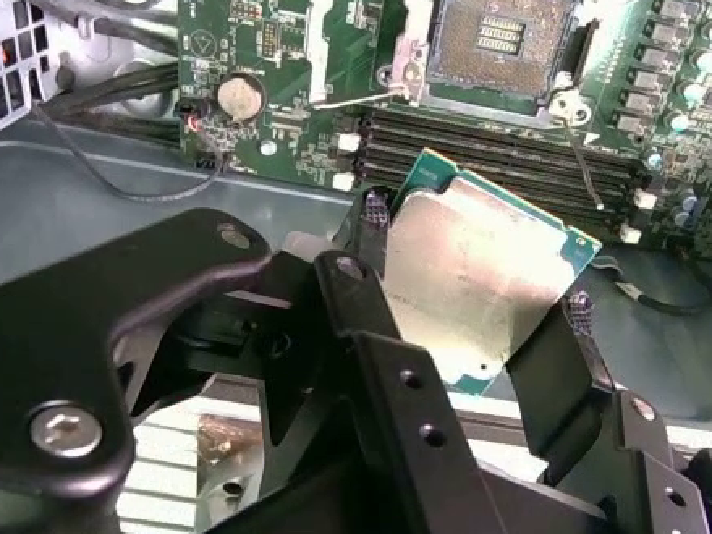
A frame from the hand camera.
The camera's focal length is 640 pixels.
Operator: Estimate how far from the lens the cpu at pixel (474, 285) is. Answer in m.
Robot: 0.153 m.
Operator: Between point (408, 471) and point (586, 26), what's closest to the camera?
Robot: Point (408, 471).
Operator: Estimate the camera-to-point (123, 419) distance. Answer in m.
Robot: 0.069 m.
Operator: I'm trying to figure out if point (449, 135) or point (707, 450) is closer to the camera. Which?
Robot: Point (707, 450).
